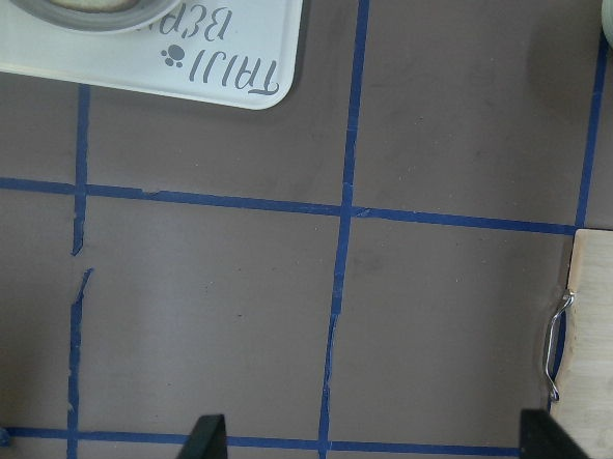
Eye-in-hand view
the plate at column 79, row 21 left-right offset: 23.3 cm left.
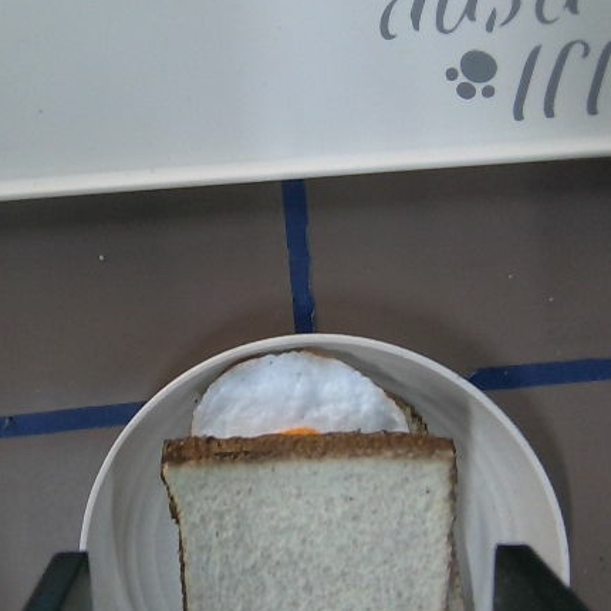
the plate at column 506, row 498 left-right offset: 9.7 cm right.
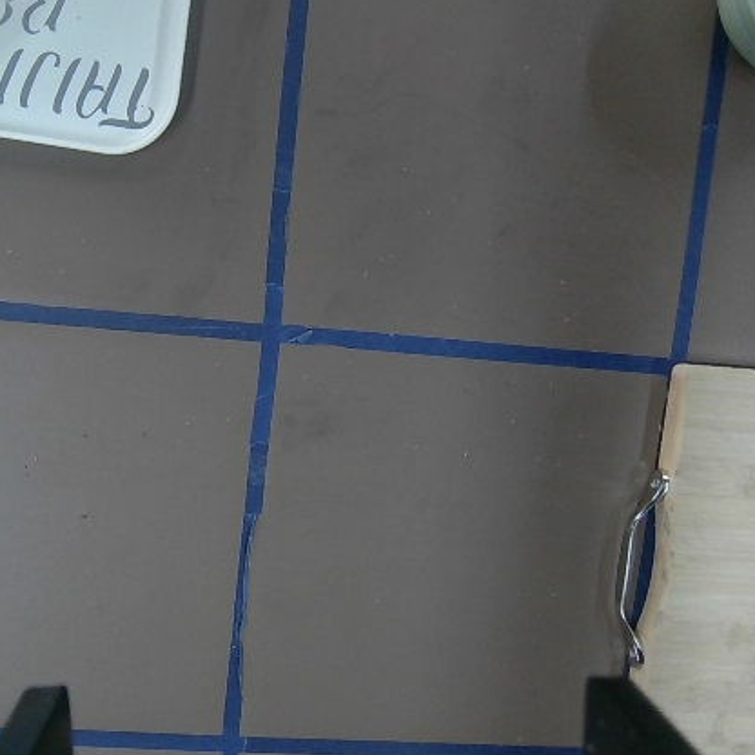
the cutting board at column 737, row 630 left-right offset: 26.9 cm right.
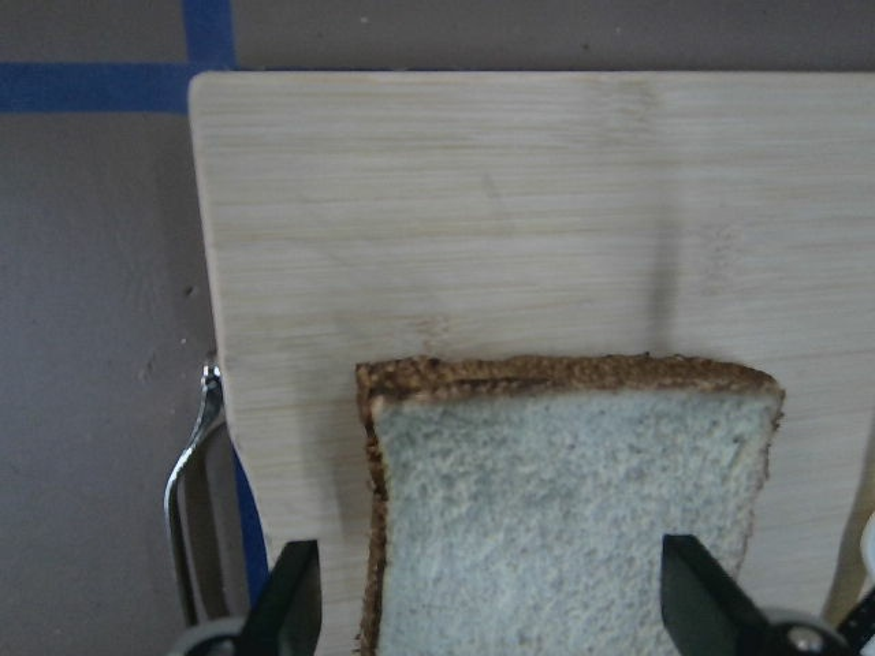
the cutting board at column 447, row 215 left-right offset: 1.0 cm left.
